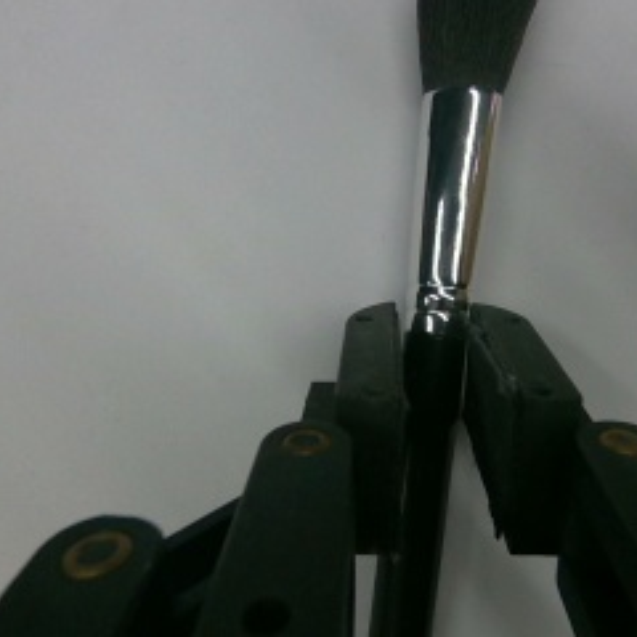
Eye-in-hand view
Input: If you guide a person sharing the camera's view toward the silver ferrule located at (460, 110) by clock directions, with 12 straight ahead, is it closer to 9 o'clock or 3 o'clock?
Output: 3 o'clock
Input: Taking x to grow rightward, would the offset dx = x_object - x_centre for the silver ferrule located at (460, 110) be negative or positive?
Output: positive
